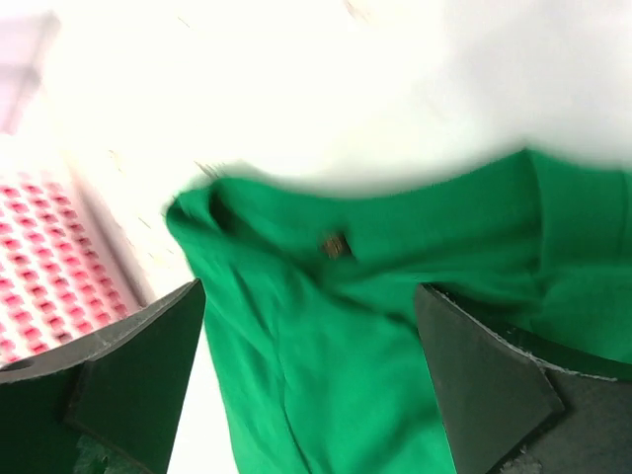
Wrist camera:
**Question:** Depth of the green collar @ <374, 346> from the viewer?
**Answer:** About 16.0 cm.

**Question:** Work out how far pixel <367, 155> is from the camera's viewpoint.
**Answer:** About 14.8 cm.

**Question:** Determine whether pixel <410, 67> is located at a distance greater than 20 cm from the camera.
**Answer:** No.

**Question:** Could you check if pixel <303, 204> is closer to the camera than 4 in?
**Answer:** No.

